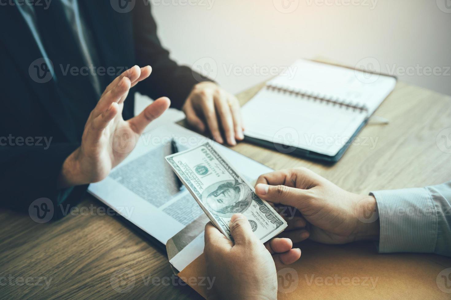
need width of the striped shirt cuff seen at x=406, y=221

The striped shirt cuff seen at x=406, y=221: about 2.7 in.

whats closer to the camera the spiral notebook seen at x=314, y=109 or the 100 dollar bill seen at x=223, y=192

The 100 dollar bill sits closer.

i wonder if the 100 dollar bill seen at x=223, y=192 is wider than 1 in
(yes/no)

yes

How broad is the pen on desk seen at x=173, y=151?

Around 0.4 in, I'd say.

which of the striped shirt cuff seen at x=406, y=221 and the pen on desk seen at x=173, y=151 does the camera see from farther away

The pen on desk, I'd say.

